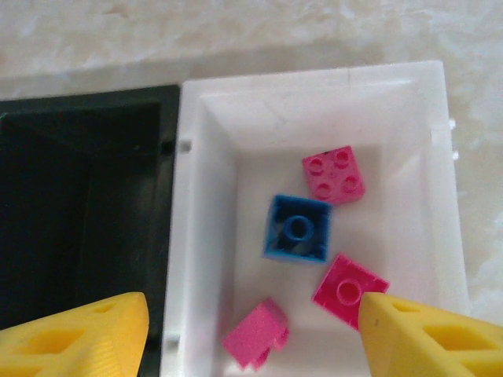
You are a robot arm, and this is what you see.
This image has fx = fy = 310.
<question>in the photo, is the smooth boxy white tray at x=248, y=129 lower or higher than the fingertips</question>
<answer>Higher.</answer>
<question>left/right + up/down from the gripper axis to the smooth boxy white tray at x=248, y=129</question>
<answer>Left: 0.2 centimetres; up: 2.5 centimetres.</answer>
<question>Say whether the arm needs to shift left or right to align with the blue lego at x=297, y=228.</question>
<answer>Right.</answer>
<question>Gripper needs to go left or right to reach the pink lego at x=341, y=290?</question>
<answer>Right.</answer>
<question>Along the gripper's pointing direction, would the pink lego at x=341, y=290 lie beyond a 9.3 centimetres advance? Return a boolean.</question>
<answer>False</answer>
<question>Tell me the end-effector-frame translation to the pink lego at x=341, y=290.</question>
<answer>Right: 5.0 centimetres; down: 5.3 centimetres; forward: 6.3 centimetres.</answer>
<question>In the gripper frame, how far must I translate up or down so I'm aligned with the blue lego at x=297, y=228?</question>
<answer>Down: 2.3 centimetres.</answer>
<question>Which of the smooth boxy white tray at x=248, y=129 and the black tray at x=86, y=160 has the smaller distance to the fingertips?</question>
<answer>The smooth boxy white tray.</answer>
